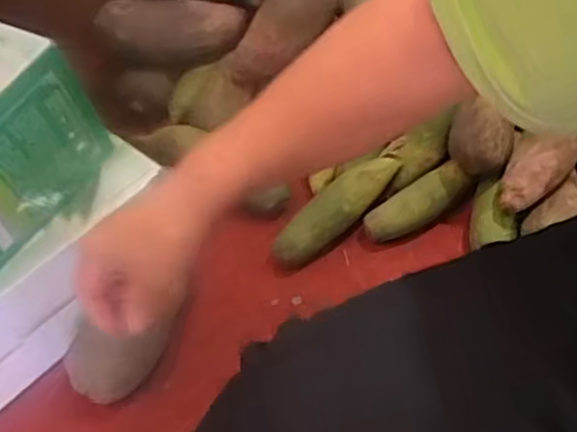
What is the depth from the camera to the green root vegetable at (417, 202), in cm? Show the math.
Edge pixels: (368, 239), (467, 175)
Real size across the view ≈ 14.5 cm
Size in pixels = √((467 − 368)² + (239 − 175)²) = 118 px
Focal length ≈ 640 px
Distance from the camera = focal length × real size ÷ size in pixels = 640 × 14.5 ÷ 118 = 78.6 cm
